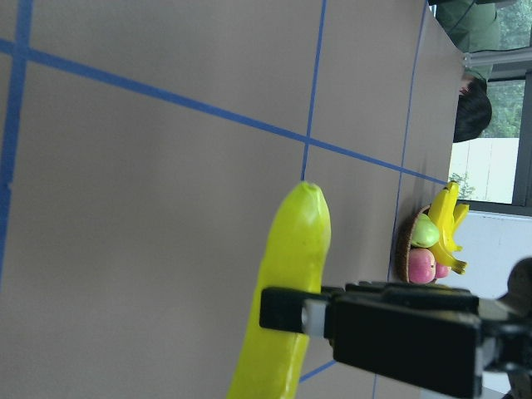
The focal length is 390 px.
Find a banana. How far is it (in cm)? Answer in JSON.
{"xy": [442, 208], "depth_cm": 93.0}
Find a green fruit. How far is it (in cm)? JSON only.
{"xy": [426, 234], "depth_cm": 88.8}
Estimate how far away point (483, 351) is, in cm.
16.8
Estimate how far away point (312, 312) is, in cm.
18.6
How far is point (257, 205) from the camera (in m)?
0.518
